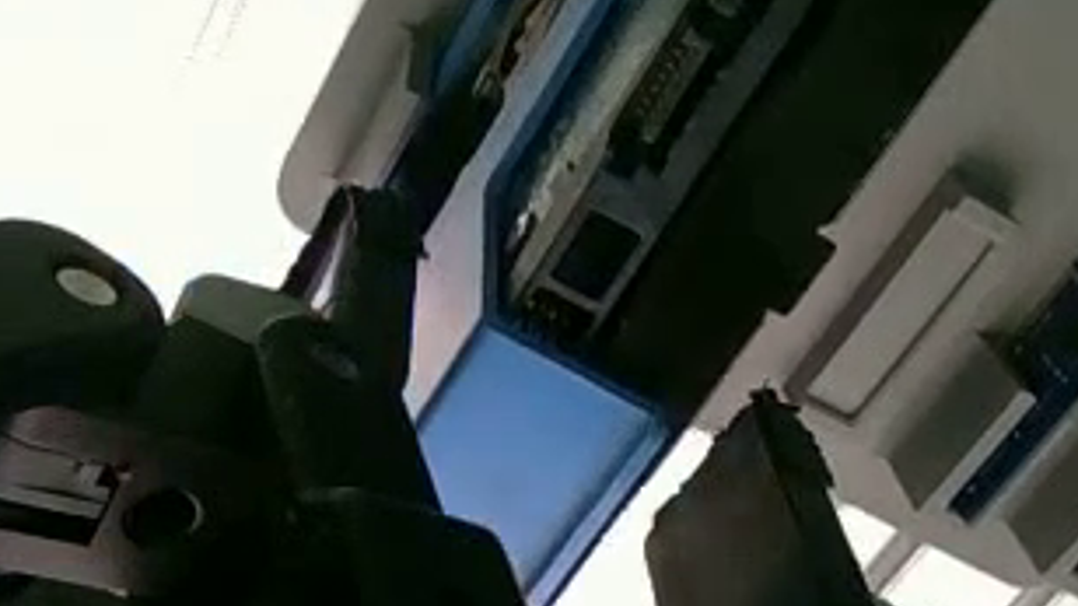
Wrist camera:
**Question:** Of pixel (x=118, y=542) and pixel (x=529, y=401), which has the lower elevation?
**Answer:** pixel (x=529, y=401)

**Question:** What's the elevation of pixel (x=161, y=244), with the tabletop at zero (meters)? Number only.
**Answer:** 0.000

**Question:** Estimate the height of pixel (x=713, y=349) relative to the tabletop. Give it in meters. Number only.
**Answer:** 0.157

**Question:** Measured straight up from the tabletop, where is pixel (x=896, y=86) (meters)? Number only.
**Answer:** 0.157

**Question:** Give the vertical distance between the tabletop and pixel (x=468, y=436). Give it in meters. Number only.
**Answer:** 0.160

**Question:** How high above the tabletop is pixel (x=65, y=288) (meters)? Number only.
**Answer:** 0.185

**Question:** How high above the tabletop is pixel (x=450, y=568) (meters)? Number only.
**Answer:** 0.204

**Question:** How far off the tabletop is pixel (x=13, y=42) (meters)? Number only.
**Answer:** 0.000

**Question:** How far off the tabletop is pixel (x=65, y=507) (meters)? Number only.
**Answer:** 0.193

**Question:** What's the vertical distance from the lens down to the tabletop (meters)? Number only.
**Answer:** 0.279

